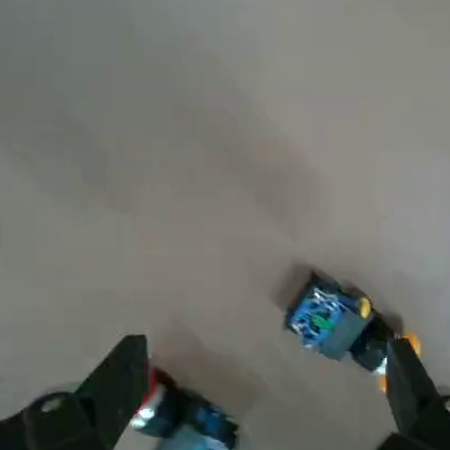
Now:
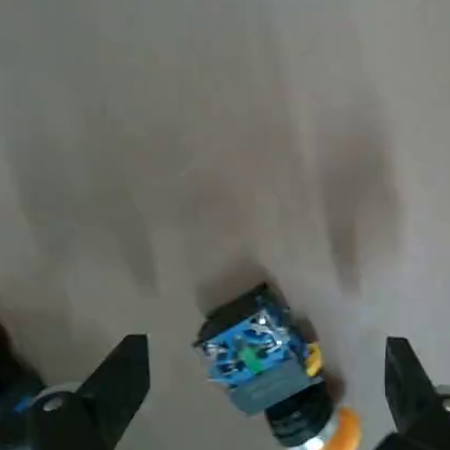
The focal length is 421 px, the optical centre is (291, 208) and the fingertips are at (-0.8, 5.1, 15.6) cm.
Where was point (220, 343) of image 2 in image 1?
[298, 320]
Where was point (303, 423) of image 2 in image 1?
[375, 351]
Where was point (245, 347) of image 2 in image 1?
[314, 316]
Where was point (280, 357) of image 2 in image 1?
[340, 313]
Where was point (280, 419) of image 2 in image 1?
[359, 354]
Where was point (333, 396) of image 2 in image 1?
[394, 328]
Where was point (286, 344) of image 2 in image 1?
[338, 303]
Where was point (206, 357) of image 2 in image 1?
[294, 333]
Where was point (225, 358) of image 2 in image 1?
[306, 329]
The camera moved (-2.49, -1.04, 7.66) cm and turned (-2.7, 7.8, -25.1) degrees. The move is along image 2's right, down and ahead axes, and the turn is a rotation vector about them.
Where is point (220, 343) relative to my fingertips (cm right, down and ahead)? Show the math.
In image 1: (298, 320)
Lens distortion: small
Without the rotation = (298, 320) rotated by (2.7, -7.8, 25.1) degrees = (198, 281)
Disparity in y = 281 - 343 = -62 px
Pixels from centre = 281 - 208 = 73 px
Depth = (focal length * move down - pixels from centre * move ahead) / disparity = (421 * (-1.04) - 73 * 7.66) / (-62) = (-437.84 - 559.18) / (-62) = -997.02 / (-62) = 16.1 cm
Right of the camera = (x - centre x) * depth / focal length = (220 - 291) * 16.1 / 421 = -2.7 cm
Down from the camera = (y - centre y) * depth / focal length = (343 - 208) * 16.1 / 421 = 5.2 cm
Offset = (right, down, depth) - fingertips = (-2.7, 5.2, 16.1) - (-0.8, 5.1, 15.6) = (-1.9, 0.1, 0.5) cm
Between the fingers? yes
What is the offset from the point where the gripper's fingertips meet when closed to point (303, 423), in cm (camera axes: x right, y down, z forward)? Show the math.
In image 1: (375, 351)
Lens distortion: small
Without the rotation = (375, 351) rotated by (2.7, -7.8, 25.1) degrees = (255, 338)
Disparity in y = 338 - 423 = -85 px
Pixels from centre = 338 - 208 = 130 px
Depth = (focal length * move down - pixels from centre * move ahead) / disparity = (421 * (-1.04) - 130 * 7.66) / (-85) = (-437.84 - 995.8) / (-85) = -1433.64 / (-85) = 16.9 cm
Right of the camera = (x - centre x) * depth / focal length = (303 - 291) * 16.9 / 421 = 0.5 cm
Down from the camera = (y - centre y) * depth / focal length = (423 - 208) * 16.9 / 421 = 8.6 cm
Offset = (right, down, depth) - fingertips = (0.5, 8.6, 16.9) - (-0.8, 5.1, 15.6) = (1.3, 3.5, 1.3) cm
Between the fingers? no
